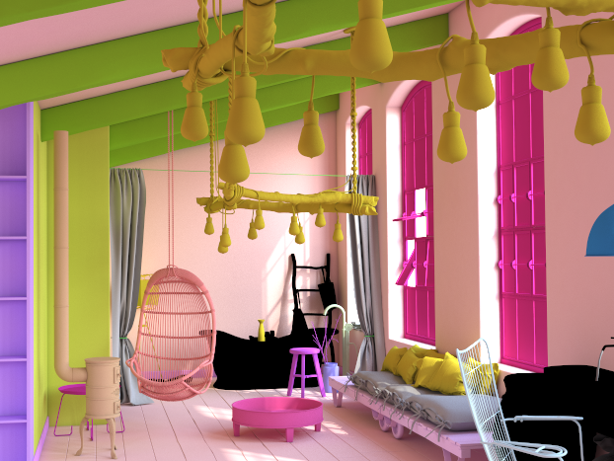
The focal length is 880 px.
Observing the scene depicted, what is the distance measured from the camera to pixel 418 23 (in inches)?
345

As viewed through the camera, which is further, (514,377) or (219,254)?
(219,254)

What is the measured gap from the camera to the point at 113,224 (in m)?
10.3

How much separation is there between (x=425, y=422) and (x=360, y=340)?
4.36m

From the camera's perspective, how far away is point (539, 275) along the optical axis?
7514 mm

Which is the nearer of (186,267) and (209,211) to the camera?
(209,211)

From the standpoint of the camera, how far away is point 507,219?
808 centimetres

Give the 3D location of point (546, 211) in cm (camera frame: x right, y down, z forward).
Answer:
(186, -15, 696)

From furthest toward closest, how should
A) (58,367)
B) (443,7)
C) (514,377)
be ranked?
1. (443,7)
2. (58,367)
3. (514,377)

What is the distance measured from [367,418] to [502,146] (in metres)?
3.17

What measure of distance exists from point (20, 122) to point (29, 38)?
5.28ft

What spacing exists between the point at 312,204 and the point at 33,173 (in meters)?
2.74

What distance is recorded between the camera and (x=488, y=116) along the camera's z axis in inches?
325

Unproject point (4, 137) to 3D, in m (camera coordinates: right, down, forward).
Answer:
(-2.42, -0.74, 6.86)

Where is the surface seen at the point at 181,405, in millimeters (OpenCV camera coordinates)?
(-1455, 2018, 10040)

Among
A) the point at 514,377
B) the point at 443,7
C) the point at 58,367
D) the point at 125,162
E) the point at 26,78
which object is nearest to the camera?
the point at 26,78

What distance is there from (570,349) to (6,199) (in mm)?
4494

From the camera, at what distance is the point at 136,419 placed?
917 centimetres

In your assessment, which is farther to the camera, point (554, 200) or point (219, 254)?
point (219, 254)

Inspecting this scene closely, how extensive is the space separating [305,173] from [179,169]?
1847 mm

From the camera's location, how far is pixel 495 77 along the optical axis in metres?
8.27

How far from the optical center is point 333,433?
8.44 meters

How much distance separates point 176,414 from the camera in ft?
31.1
